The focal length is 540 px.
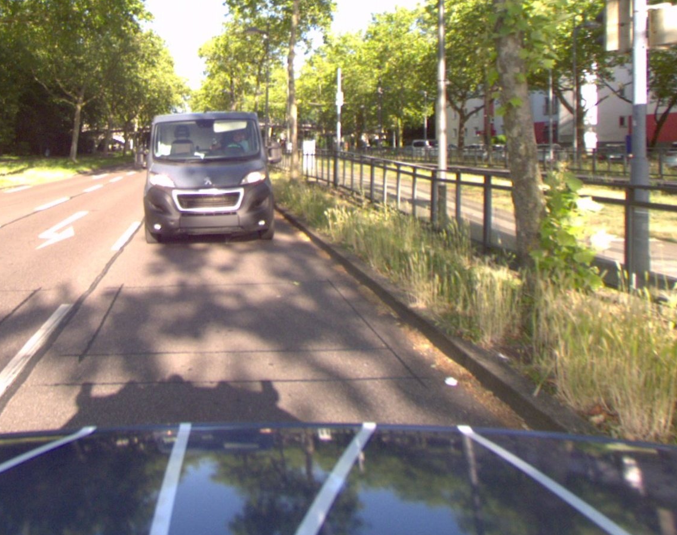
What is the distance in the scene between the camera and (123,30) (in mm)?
22831

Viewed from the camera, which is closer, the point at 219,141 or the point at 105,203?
the point at 219,141

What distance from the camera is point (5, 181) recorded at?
65.7 feet

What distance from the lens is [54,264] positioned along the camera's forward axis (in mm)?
7402

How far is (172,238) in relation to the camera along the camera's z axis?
25.3ft

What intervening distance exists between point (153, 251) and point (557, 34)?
613 centimetres

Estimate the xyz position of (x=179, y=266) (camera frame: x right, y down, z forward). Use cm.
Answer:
(-228, 4, 751)

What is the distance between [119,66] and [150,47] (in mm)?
3173

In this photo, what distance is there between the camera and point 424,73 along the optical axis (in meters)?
44.0

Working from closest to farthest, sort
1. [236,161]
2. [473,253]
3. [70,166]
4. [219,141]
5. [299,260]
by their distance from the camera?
[473,253]
[299,260]
[236,161]
[219,141]
[70,166]

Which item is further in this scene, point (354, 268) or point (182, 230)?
point (182, 230)

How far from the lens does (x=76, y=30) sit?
2142cm

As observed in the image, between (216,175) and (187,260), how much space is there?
139cm

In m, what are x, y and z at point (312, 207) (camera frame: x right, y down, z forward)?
(-0.71, -1.30, 12.35)

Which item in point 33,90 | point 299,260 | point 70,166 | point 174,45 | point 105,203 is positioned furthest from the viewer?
point 174,45

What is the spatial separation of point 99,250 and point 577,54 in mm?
28716

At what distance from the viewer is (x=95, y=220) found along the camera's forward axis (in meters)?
11.9

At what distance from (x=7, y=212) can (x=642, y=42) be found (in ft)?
44.6

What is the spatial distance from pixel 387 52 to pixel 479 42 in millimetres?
10451

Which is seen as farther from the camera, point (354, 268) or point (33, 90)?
point (33, 90)

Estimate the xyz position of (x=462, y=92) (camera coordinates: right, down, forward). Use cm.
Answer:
(1047, -1587, 5204)

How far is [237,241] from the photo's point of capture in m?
8.28

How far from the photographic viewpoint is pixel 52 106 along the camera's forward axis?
54353 millimetres
